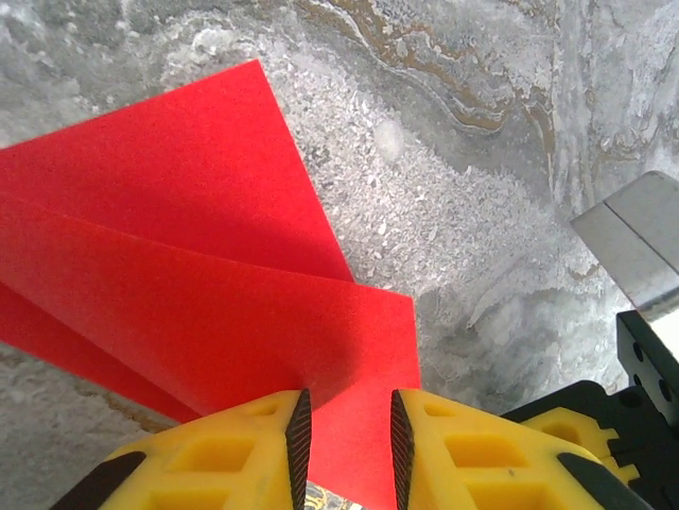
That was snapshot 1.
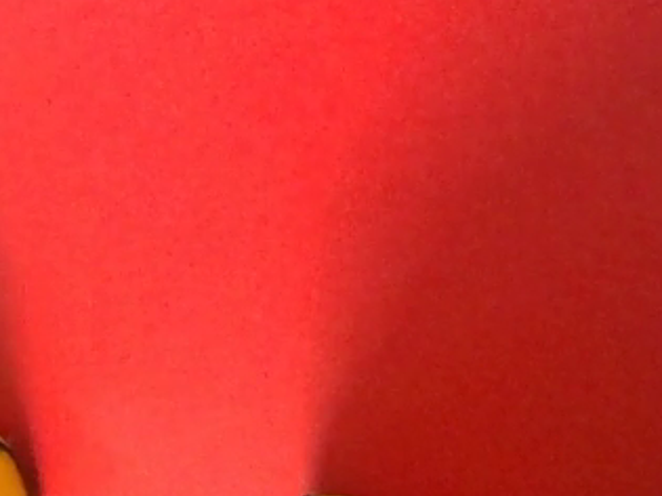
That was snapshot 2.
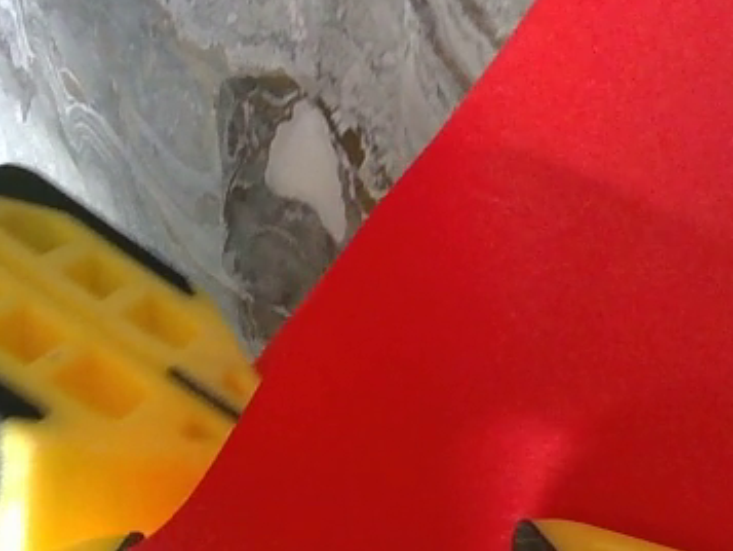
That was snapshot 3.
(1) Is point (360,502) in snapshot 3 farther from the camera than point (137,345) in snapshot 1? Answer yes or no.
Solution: yes
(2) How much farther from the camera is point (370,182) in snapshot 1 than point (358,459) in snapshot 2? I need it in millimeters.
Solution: 33 mm
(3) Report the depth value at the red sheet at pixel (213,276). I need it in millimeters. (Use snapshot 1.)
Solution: 86 mm
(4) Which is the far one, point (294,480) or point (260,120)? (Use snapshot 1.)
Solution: point (260,120)
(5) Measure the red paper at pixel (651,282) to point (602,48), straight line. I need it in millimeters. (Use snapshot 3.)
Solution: 23 mm
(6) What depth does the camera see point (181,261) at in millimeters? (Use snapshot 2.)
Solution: 101 mm
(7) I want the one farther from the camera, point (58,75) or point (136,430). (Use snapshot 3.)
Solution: point (58,75)
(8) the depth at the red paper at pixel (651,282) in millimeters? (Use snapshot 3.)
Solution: 80 mm
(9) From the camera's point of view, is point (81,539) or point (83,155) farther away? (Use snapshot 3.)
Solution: point (83,155)
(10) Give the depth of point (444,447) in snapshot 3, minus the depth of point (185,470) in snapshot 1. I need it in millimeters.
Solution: 36 mm
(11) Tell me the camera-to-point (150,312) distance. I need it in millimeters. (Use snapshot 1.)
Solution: 80 mm
